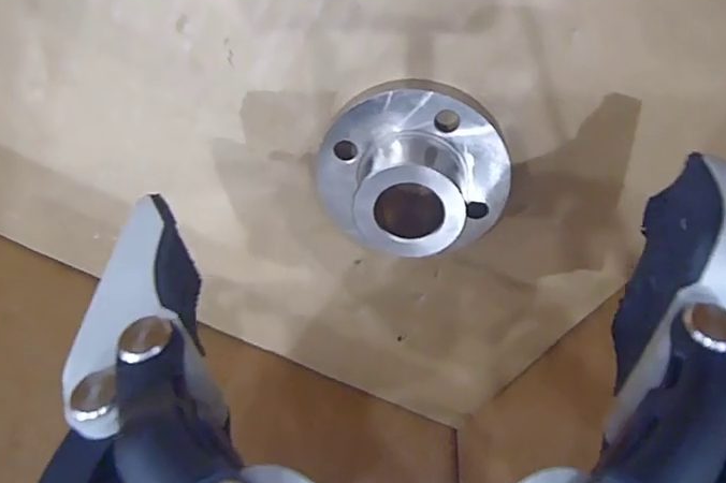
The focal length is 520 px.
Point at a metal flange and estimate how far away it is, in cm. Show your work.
Pixel: (415, 177)
Endpoints: (314, 168), (511, 168)
Span in the image = 511 − 314 = 197 px
True span ≈ 5.6 cm
Depth = focal length × true span / span in the image = 520 × 5.6 / 197 = 14.8 cm
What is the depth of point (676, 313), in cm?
8.0
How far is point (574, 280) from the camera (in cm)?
17.4
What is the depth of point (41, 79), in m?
0.143
